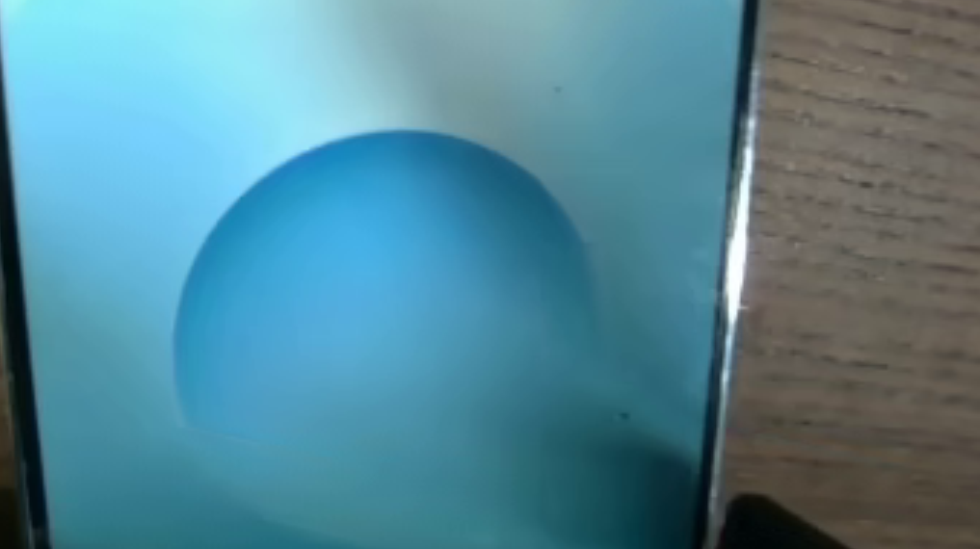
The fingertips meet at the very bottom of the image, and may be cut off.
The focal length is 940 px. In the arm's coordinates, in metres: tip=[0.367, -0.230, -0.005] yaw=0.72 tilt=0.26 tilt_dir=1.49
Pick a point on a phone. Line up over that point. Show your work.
Phone: at (365, 39)
Spot straight below the gripper: (348, 541)
Error right in the image ≈ 0.001 m
Error up in the image ≈ 0.051 m
Image right, in the arm's axes = (cos(yaw), sin(yaw)) = (cos(0.72), sin(0.72)) = (0.752, 0.659)
Image up, in the arm's axes = (-sin(yaw), cos(yaw)) = (-0.659, 0.752)
Move = error right · image right + error up · image up = 0.001 · (0.752, 0.659) + 0.051 · (-0.659, 0.752) = (-0.033, 0.039) m
New position = tip + move = (0.367, -0.230) + (-0.033, 0.039) = (0.334, -0.191) m
Distance to move = √((-0.033)² + 0.039²) = 0.051 m
Lined up to begin with (within 0.02 m)? 0.051 ≥ 0.02, so no
